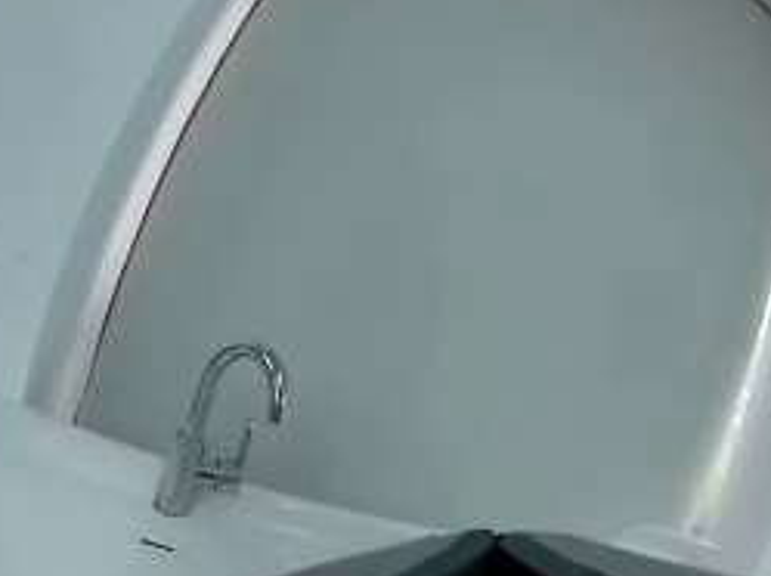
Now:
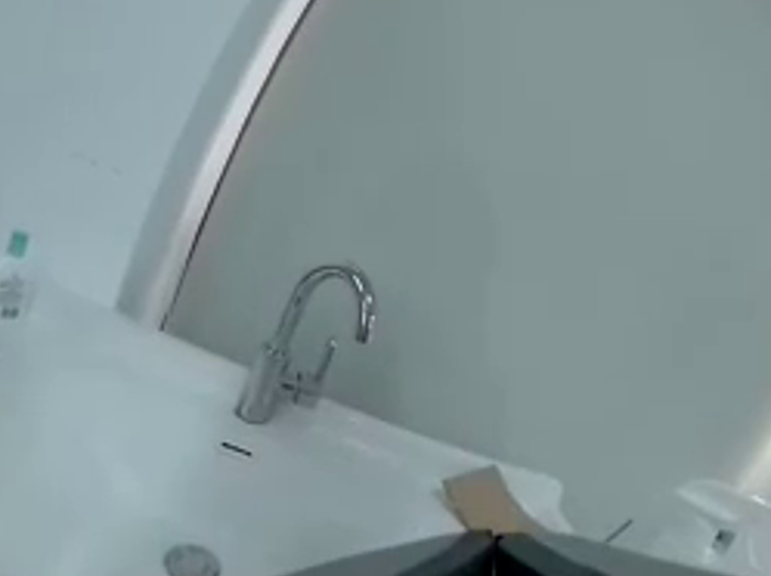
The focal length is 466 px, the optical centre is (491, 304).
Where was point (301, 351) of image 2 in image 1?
[217, 436]
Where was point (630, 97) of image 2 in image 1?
[534, 149]
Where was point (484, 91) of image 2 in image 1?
[390, 154]
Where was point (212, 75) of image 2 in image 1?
[111, 154]
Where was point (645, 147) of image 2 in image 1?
[554, 196]
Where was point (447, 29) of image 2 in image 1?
[349, 95]
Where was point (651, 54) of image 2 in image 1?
[552, 105]
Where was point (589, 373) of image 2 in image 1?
[523, 425]
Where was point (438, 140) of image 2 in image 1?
[346, 207]
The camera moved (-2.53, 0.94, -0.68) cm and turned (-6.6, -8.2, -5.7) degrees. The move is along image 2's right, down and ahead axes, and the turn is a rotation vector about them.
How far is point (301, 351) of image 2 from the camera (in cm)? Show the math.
Match in image 1: (217, 436)
Lens distortion: too large to triangulate
Estimated depth ≈ 83.9 cm
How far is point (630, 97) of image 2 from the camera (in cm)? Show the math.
Match in image 1: (534, 149)
Lens distortion: too large to triangulate
Estimated depth ≈ 92.8 cm
